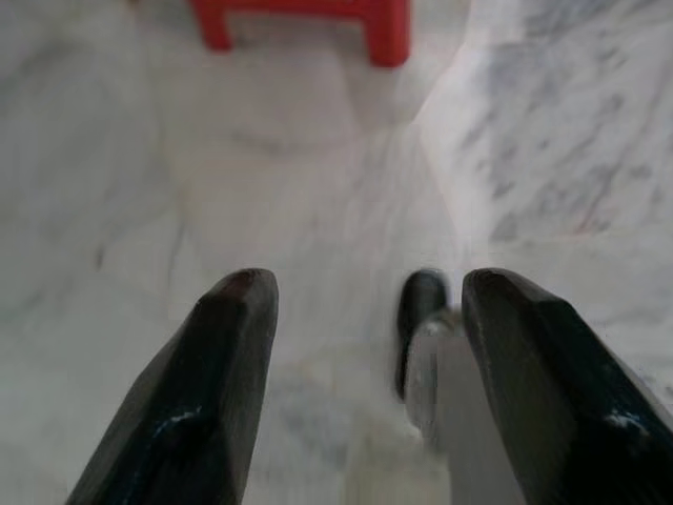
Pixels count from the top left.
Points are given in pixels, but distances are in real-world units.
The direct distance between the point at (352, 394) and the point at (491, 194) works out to 38 centimeters.
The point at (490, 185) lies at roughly 67 centimeters from the camera.
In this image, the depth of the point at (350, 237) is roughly 69 centimeters.
